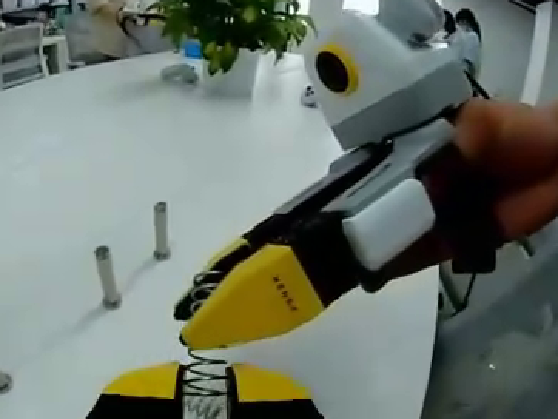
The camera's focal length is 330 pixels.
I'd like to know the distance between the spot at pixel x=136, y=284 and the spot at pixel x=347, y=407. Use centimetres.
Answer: approximately 20.2cm
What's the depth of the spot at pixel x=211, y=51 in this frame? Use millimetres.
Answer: approximately 681mm
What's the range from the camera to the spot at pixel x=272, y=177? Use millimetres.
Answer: approximately 458mm
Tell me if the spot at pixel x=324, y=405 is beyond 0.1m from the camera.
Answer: yes
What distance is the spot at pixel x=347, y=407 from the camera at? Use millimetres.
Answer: approximately 203mm
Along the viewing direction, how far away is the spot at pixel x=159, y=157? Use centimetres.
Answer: approximately 45.4cm
